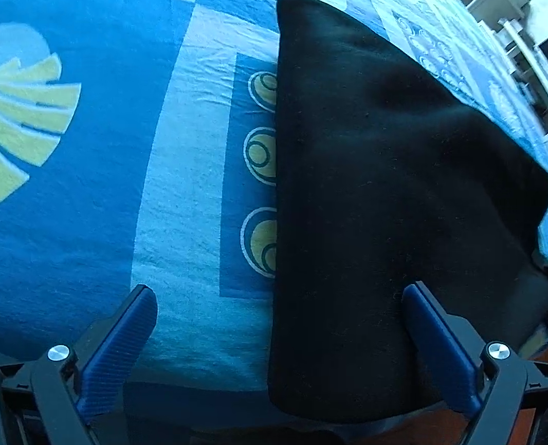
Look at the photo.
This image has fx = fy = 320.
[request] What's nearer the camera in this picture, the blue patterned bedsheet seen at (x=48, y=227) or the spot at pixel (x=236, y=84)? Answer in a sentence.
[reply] Between the blue patterned bedsheet seen at (x=48, y=227) and the spot at pixel (x=236, y=84), the one that comes first in depth is the blue patterned bedsheet seen at (x=48, y=227).
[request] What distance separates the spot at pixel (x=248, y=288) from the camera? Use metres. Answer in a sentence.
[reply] The distance between the lens and the spot at pixel (x=248, y=288) is 0.144 m.
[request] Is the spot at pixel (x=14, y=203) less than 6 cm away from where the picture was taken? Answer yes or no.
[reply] No
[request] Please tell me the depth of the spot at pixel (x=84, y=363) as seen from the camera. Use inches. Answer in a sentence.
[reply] The distance between the lens and the spot at pixel (x=84, y=363) is 2.6 in.
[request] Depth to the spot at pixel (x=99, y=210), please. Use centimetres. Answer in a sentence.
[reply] Along the camera's viewing axis, the spot at pixel (x=99, y=210) is 12.4 cm out.
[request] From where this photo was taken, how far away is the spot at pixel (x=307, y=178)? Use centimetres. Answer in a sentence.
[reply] The spot at pixel (x=307, y=178) lies at roughly 14.2 cm from the camera.
